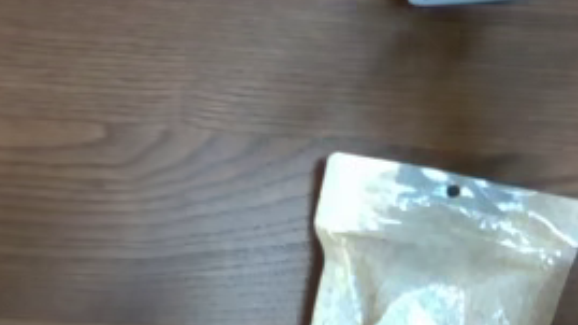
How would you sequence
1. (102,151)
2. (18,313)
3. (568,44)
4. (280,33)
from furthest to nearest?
(568,44)
(280,33)
(102,151)
(18,313)

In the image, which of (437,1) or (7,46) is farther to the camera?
(437,1)

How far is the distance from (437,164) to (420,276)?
79 mm

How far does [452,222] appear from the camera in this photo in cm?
43.9

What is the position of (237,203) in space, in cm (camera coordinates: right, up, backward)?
(-3.3, -2.6, -43.5)

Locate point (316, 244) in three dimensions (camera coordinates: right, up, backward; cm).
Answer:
(1.6, -5.2, -44.1)

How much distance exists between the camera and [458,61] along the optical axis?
0.48 metres

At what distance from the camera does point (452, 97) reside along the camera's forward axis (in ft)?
1.56

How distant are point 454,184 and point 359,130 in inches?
2.62

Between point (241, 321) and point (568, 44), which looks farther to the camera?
point (568, 44)

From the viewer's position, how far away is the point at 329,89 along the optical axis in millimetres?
459

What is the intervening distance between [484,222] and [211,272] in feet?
0.55

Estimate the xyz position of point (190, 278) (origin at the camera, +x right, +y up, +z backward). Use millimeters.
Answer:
(-61, -71, -421)

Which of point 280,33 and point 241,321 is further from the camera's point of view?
point 280,33

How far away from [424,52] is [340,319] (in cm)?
18.1

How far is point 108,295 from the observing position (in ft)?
1.34

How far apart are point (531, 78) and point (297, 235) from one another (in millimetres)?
186

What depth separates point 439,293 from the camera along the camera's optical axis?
1.388 ft

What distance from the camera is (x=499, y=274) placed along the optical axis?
1.424ft

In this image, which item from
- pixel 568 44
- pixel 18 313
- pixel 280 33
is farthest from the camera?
pixel 568 44

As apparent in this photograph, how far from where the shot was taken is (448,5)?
48.5 centimetres

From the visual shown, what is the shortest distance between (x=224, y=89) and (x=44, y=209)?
135 millimetres

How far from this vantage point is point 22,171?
1.347 feet
